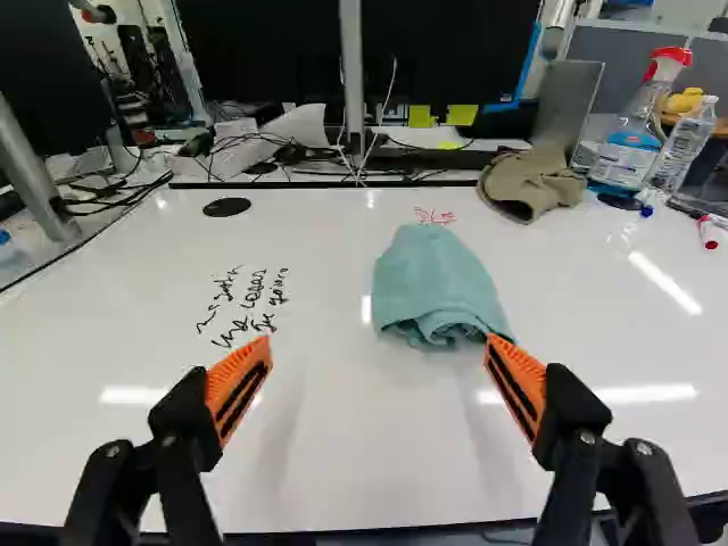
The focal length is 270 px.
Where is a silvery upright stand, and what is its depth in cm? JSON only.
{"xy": [350, 68], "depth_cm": 54.0}
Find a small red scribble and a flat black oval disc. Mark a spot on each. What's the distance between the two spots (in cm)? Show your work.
Small red scribble: pixel (432, 215), depth ≈ 52.4 cm
Flat black oval disc: pixel (228, 206), depth ≈ 53.3 cm
Gap across the image ≈ 40.1 cm
Depth gap = 53.3 - 52.4 = 0.9 cm
Total distance = sqrt(gap across the image^2 + depth gap^2) = sqrt(40.1^2 + 0.9^2) = 40.1 cm
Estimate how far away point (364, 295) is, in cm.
34.7
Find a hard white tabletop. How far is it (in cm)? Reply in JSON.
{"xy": [341, 456], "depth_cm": 20.6}
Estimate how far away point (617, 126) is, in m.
0.540
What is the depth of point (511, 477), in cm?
19.6
